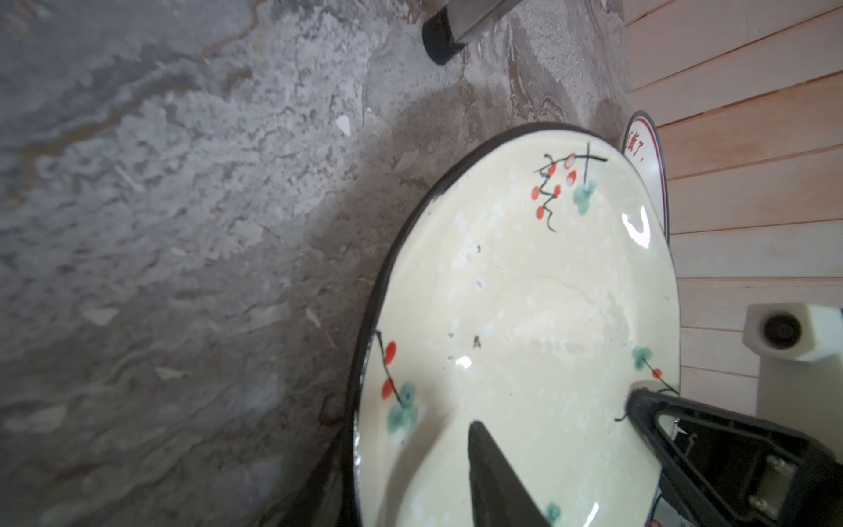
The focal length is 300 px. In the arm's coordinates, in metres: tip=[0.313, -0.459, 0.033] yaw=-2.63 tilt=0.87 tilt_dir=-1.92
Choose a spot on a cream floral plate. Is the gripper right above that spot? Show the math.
Cream floral plate: pixel (522, 319)
Going straight down, the gripper lands at: (412, 435)
Gap right in the image: about 0.061 m
Gap up in the image: about 0.030 m
Image right, in the arm's axes = (cos(yaw), sin(yaw)) = (cos(-2.63), sin(-2.63)) = (-0.872, -0.490)
Image up, in the arm's axes = (-sin(yaw), cos(yaw)) = (0.490, -0.872)
Move = gap right * image right + gap up * image up = 0.061 * (-0.872, -0.490) + 0.030 * (0.490, -0.872) = (-0.038, -0.056) m
Goal = tip + move = (0.313, -0.459) + (-0.038, -0.056) = (0.275, -0.515) m
Distance to move = sqrt((-0.038)^2 + (-0.056)^2) = 0.068 m
Lined up (within 0.02 m)? 0.068 >= 0.02, so no
